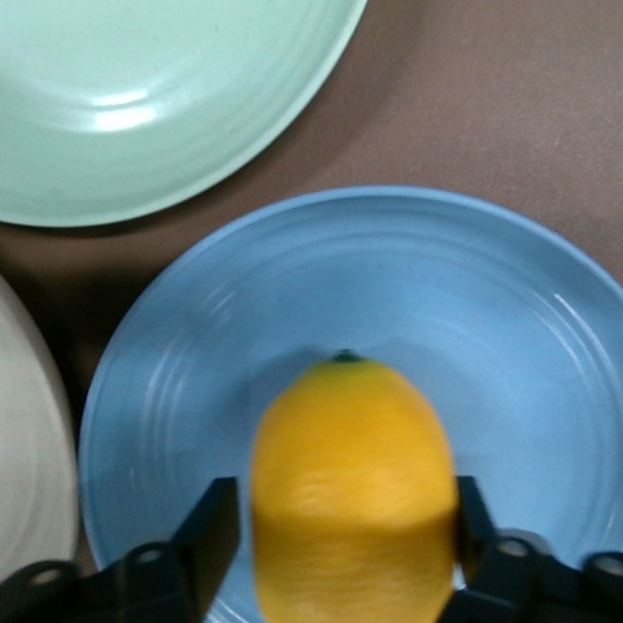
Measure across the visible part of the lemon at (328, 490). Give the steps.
Actual size ≈ 5.5 cm
Edge pixels: (251, 490), (457, 490)
Size in pixels = 457 - 251 = 206 px
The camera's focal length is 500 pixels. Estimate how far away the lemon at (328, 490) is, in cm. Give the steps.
Depth = focal length × actual size / size in pixels = 500 × 5.5 / 206 = 13.3 cm
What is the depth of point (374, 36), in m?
0.161
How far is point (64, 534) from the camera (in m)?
0.176
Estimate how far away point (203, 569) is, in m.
0.123
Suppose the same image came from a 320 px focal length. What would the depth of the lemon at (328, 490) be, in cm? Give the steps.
Depth = focal length × actual size / size in pixels = 320 × 5.5 / 206 = 8.5 cm
